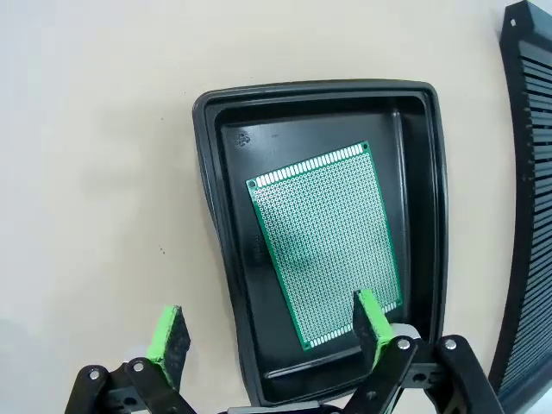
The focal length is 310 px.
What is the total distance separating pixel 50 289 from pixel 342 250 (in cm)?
18.0

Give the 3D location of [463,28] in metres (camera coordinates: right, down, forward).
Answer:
(0.154, -0.150, 0.190)

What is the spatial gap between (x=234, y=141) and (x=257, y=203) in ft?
0.117

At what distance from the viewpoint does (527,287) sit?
0.734ft

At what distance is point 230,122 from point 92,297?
0.415 ft

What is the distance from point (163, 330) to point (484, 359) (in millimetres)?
321

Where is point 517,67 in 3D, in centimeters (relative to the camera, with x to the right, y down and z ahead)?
(21.1, -12.5, 19.1)

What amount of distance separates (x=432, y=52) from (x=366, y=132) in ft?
0.295

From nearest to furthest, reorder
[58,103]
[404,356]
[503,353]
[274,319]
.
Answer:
1. [404,356]
2. [58,103]
3. [274,319]
4. [503,353]

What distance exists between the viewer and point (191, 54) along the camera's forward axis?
0.493 feet

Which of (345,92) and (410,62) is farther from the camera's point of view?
(410,62)

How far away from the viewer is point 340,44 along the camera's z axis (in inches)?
6.66

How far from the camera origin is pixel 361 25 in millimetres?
171

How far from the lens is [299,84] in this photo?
0.455 ft

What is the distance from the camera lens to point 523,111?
0.199 meters

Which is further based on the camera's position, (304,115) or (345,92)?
(304,115)

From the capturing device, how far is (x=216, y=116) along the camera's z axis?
0.135 meters

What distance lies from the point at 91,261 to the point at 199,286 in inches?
2.52

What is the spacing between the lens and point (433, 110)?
0.157 m

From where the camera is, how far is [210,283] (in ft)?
0.560

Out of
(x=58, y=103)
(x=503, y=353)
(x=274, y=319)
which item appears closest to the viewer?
(x=58, y=103)

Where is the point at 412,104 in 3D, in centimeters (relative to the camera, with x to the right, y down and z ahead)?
(8.0, -6.2, 16.3)

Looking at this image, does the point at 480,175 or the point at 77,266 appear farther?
the point at 480,175
